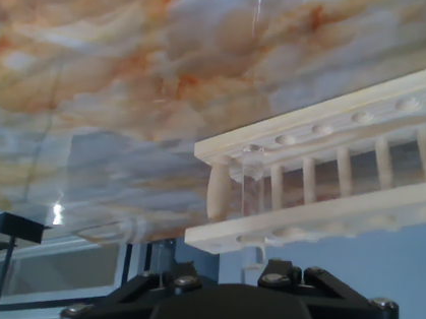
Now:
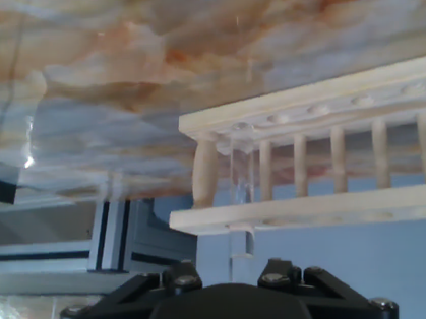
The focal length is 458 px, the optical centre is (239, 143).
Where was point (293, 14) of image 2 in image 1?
[289, 35]
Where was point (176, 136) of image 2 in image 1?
[193, 165]
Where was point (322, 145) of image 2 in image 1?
[331, 170]
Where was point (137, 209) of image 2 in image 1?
[159, 255]
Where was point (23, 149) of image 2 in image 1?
[54, 183]
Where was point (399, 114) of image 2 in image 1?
[399, 131]
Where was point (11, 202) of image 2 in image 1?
[38, 242]
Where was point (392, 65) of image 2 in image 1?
[386, 82]
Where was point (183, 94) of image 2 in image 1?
[197, 120]
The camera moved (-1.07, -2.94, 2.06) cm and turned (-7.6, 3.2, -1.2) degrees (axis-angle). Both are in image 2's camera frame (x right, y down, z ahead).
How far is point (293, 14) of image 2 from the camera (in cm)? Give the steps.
Same point in image 1: (289, 35)
Lens distortion: small
Without the rotation = (289, 35) rotated by (7.6, -3.2, 1.2) degrees = (268, -30)
Parallax in y = -30 - 14 = -44 px
Pixels from centre = -30 - 143 = -173 px
Depth = (focal length · move down - pixels from centre · move ahead) / parallax = (458 · (-2.94) - (-173) · 2.06) / (-44) = (-1346.52 - (-356.38)) / (-44) = -990.14 / (-44) = 22.5 cm
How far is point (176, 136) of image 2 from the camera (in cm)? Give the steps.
Same point in image 1: (193, 165)
Lens distortion: small
Without the rotation = (193, 165) rotated by (7.6, -3.2, 1.2) degrees = (167, 103)
Parallax in y = 103 - 136 = -33 px
Pixels from centre = 103 - 143 = -40 px
Depth = (focal length · move down - pixels from centre · move ahead) / parallax = (458 · (-2.94) - (-40) · 2.06) / (-33) = (-1346.52 - (-82.4)) / (-33) = -1264.12 / (-33) = 38.3 cm
